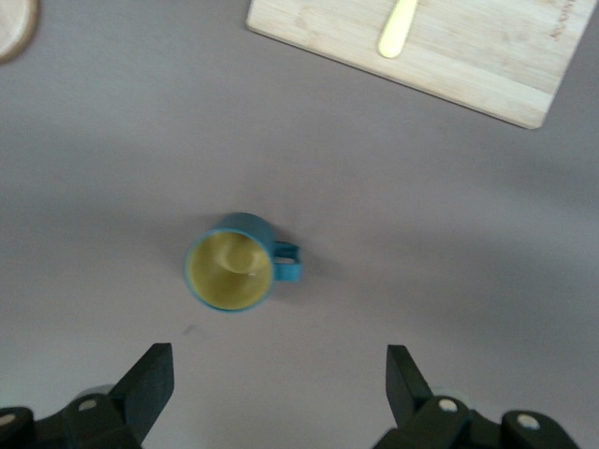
### Depth reading at point <575, 50>?
38.4 cm.

### Report the depth value at the cup at <231, 264>.
40.8 cm.

### Point <472, 200> and point <199, 274>: which is further from the camera?
Point <472, 200>.

### I'd like the distance from the camera to point <92, 111>.
38.9 cm.

### how about point <397, 298>, is it farther than 80 cm from the camera
Nope.

### What is the distance between the cup at <231, 264> and point <199, 274>, measured point to point?
5.9 cm.

### In this image, which is closer: point <404, 428> or point <244, 179>?
Point <404, 428>.

### How far are point <244, 179> and point <472, 200> from each other?
26.5 cm.

